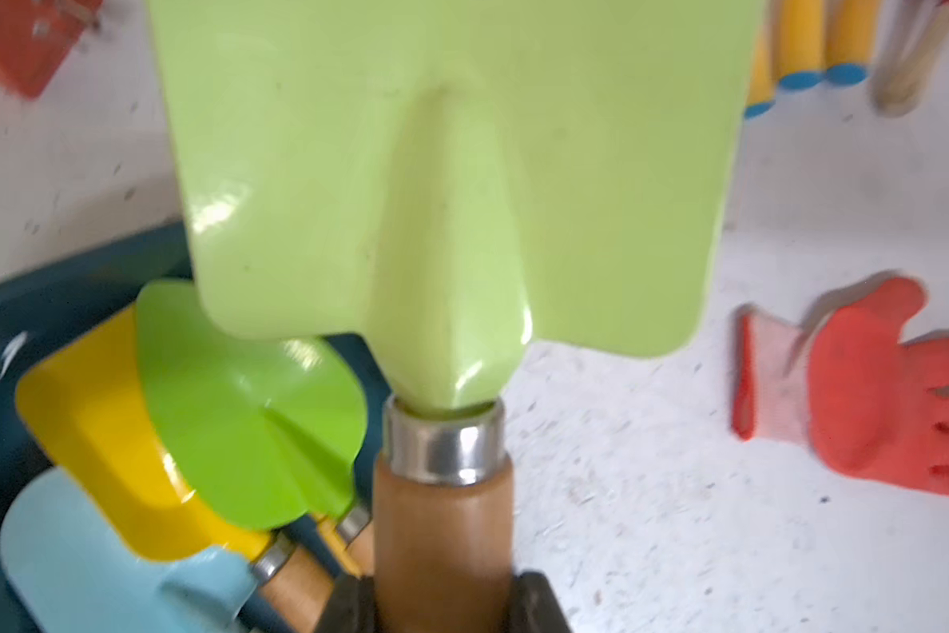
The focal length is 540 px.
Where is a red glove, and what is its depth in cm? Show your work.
Location: (839, 388)
Edge pixels: (869, 478), (910, 279)
Span in pixels = sqrt((910 - 869)**2 + (478 - 279)**2) = 203 px
Physical span ~ 12.5 cm
Distance = focal length * physical span / span in pixels = 540 * 12.5 / 203 = 33.3 cm
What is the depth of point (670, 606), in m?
0.282
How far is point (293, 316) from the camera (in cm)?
8.0
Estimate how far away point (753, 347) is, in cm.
31.0
